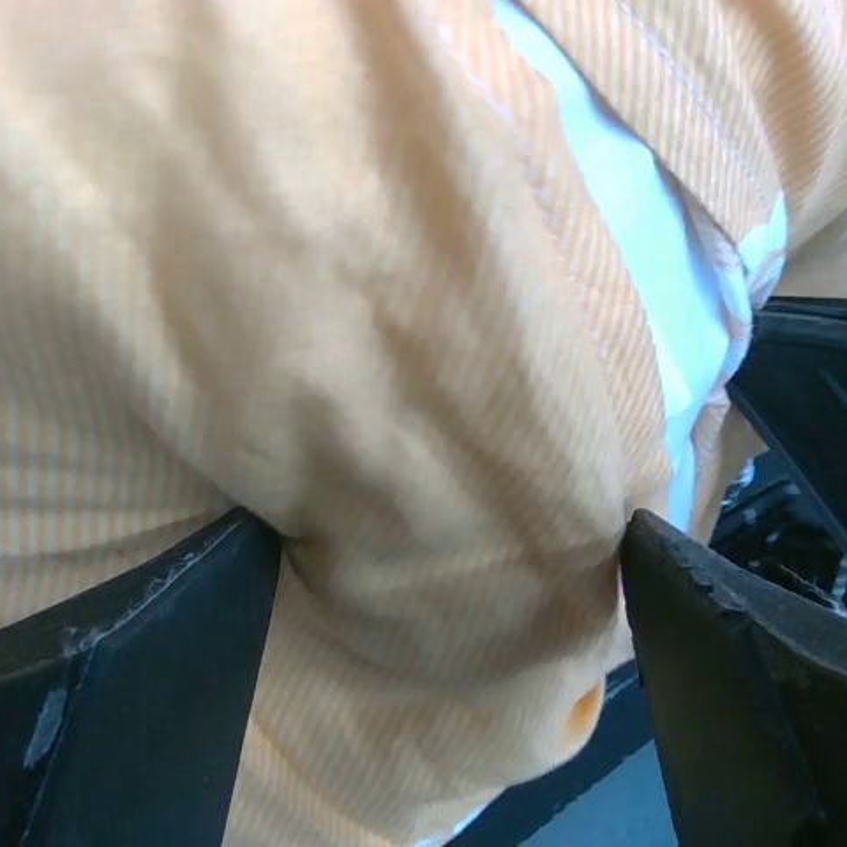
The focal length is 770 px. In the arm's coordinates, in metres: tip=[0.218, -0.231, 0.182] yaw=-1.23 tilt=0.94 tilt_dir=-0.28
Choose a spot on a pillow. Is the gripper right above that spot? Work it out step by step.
Pillow: pixel (623, 212)
Where the gripper would land: (445, 521)
Error right in the picture ≈ 0.014 m
Error up in the picture ≈ 0.057 m
Picture right, in the arm's axes = (cos(yaw), sin(yaw)) = (cos(-1.23), sin(-1.23)) = (0.334, -0.942)
Picture up, in the arm's axes = (-sin(yaw), cos(yaw)) = (0.942, 0.334)
Move = error right · picture right + error up · picture up = 0.014 · (0.334, -0.942) + 0.057 · (0.942, 0.334) = (0.058, 0.006) m
Target = tip + move = (0.218, -0.231) + (0.058, 0.006) = (0.276, -0.225) m
Distance to move = √(0.058² + 0.006²) = 0.058 m
Lined up (within 0.02 m)? 0.058 ≥ 0.02, so no
